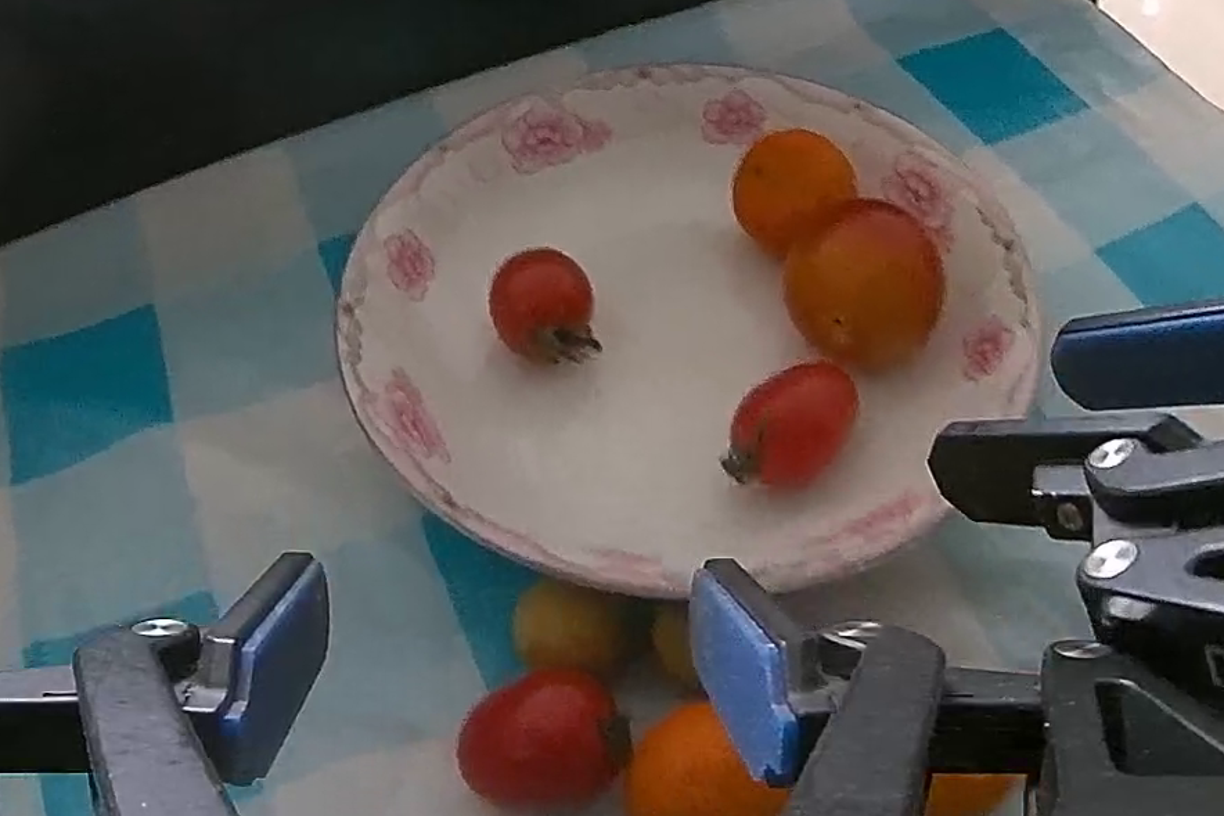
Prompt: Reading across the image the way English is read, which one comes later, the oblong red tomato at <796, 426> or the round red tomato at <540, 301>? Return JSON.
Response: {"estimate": "the oblong red tomato"}

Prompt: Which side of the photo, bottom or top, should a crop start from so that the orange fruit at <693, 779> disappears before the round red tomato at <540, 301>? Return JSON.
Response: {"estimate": "bottom"}

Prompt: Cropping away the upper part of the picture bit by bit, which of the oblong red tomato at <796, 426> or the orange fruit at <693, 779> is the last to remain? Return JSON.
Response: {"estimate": "the orange fruit"}

